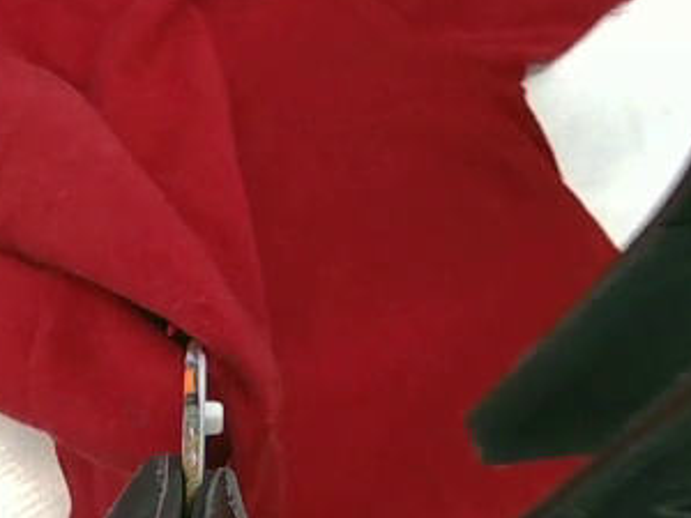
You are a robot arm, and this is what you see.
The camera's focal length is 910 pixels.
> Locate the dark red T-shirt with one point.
<293, 100>
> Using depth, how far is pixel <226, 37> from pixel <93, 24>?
About 6.0 cm
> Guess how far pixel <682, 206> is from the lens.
About 21.3 cm
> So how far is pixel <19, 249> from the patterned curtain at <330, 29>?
I can't find the patterned curtain in this picture.
